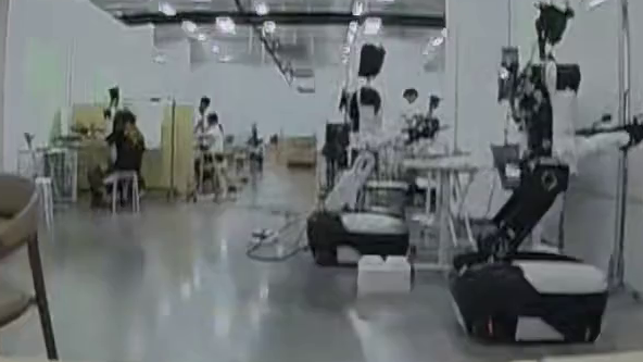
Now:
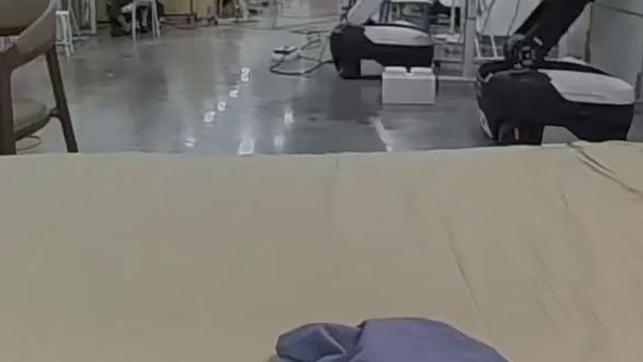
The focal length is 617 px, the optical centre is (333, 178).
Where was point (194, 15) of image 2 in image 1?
[174, 190]
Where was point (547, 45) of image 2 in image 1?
[521, 235]
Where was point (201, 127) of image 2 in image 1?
[177, 304]
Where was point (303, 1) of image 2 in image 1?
[282, 178]
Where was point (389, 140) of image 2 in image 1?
[364, 333]
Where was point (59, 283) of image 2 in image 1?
out of view
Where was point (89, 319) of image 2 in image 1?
out of view
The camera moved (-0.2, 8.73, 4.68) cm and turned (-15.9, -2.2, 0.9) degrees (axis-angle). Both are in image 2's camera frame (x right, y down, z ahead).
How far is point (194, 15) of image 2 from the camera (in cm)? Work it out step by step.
Match in image 1: (174, 190)
Lens distortion: small
With the camera's turn undone = (174, 190) rotated by (15.9, 2.2, -0.9) degrees = (193, 18)
Parallax in y = 18 - 15 = 3 px, too small to triangulate
Depth ≈ 709.1 cm
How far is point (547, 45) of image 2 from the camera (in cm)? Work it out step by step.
Match in image 1: (521, 235)
Lens distortion: too large to triangulate
Depth ≈ 259.7 cm
